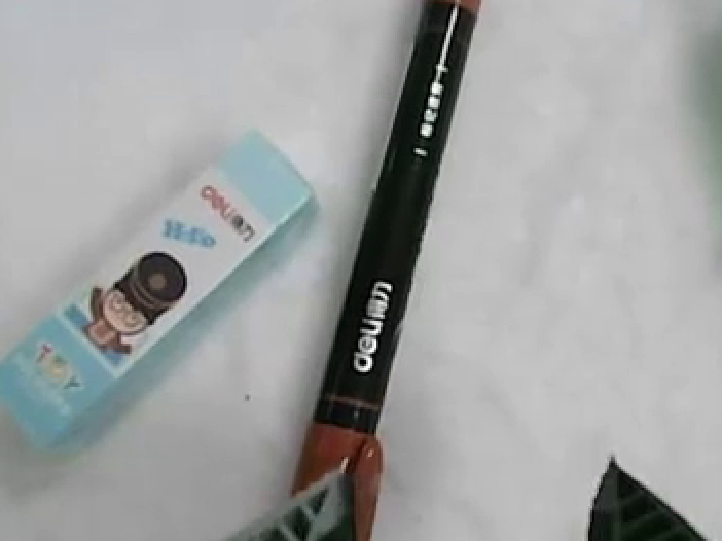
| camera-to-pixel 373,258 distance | 164 mm |
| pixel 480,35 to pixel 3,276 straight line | 100 mm |
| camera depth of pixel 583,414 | 162 mm |
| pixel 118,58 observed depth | 184 mm |
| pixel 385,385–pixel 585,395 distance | 36 mm |
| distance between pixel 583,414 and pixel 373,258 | 47 mm |
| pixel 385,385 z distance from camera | 163 mm |
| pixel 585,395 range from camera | 163 mm |
